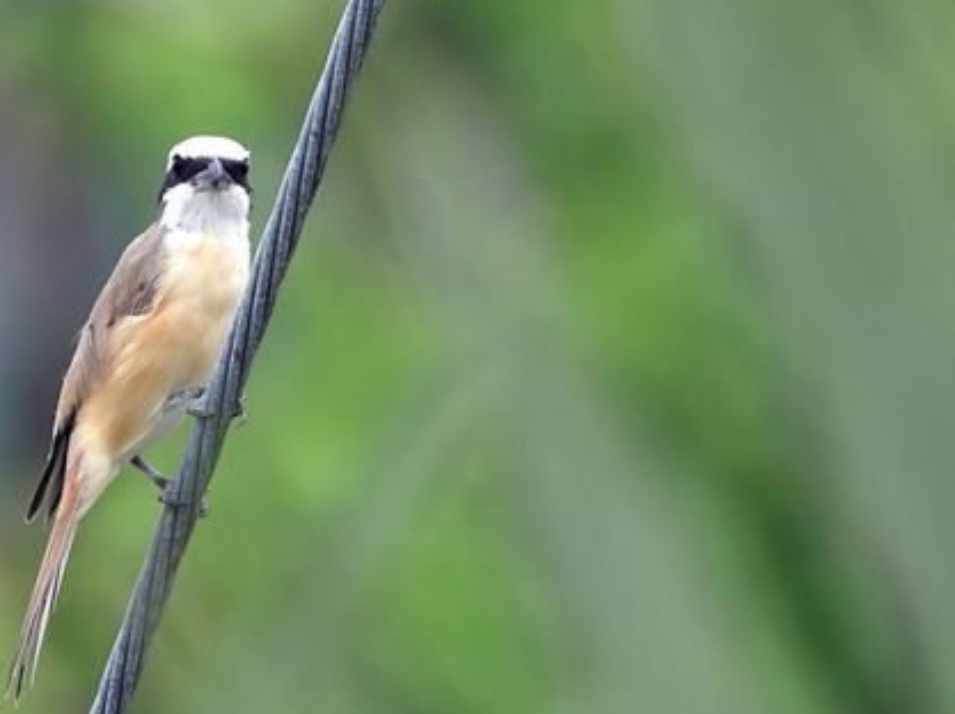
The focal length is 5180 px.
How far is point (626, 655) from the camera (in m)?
0.799
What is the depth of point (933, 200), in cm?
80.8
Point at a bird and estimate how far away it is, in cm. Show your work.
Position in the image: (143, 355)
Edge pixels: (10, 694), (234, 145)
Size in pixels = √((234 - 10)² + (694 - 145)²) = 593 px
Physical size ≈ 18.0 cm
Depth = focal length · physical size / size in pixels = 5180 · 18.0 / 593 = 157.2 cm
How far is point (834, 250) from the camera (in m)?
0.808
